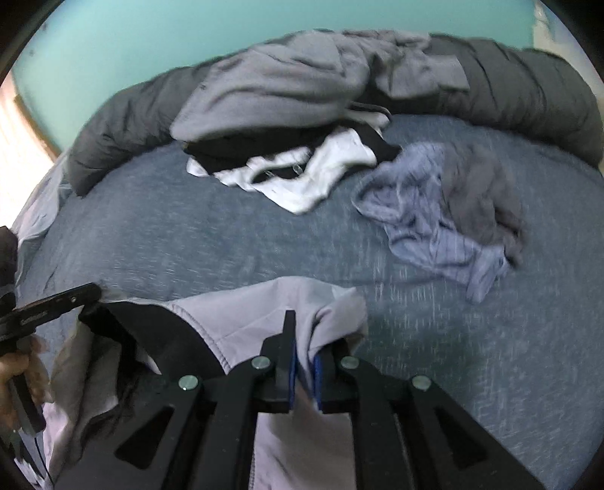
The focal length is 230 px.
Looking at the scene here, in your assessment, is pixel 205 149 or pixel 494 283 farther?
pixel 205 149

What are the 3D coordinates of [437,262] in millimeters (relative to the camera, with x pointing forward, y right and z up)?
(198, 132, -4)

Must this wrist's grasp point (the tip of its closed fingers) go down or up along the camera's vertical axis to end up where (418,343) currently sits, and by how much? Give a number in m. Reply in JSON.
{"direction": "down", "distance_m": 0.039}

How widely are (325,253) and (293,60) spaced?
0.28m

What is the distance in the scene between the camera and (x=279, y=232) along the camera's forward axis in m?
0.27

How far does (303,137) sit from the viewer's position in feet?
1.02

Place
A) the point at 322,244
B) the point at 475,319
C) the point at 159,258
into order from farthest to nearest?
the point at 159,258 > the point at 322,244 > the point at 475,319

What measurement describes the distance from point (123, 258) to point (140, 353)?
200mm

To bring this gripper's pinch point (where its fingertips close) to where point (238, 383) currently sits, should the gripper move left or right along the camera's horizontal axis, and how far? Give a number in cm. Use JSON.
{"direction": "left", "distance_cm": 2.2}

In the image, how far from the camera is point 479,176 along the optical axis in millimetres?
170

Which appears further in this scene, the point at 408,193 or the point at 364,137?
the point at 364,137

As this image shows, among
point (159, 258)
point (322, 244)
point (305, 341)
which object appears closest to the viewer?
point (305, 341)

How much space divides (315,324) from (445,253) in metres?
0.17

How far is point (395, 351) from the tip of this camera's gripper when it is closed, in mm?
104

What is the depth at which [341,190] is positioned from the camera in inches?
11.35

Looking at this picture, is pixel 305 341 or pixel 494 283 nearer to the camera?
pixel 305 341

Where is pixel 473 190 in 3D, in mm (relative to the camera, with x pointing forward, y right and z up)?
(171, 167, 65)

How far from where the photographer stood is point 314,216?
0.903 ft

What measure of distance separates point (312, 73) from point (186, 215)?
0.28 metres

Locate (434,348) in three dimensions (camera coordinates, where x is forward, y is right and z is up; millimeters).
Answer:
(169, 118, -80)

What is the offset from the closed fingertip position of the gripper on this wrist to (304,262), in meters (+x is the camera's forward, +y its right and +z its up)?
(0.115, 0.003, 0.032)

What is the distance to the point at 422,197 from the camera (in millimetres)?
215

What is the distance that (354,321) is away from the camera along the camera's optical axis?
0.10m

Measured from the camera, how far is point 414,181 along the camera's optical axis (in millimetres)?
218

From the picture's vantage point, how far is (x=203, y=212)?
0.32 metres

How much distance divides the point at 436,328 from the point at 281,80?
358mm

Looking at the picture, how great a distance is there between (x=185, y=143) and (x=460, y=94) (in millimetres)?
530
